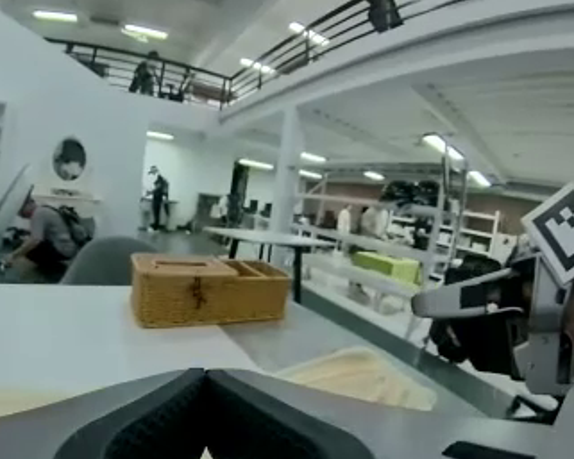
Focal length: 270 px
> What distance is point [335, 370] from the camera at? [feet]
around 1.2 feet
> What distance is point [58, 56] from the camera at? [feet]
around 7.6 feet
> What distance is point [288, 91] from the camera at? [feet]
around 12.1 feet
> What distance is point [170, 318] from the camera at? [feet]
around 1.3 feet
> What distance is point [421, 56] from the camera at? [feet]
around 7.4 feet
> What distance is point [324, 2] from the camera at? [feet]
around 15.4 feet
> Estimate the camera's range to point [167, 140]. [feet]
around 17.6 feet
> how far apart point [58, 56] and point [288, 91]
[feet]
around 10.5 feet
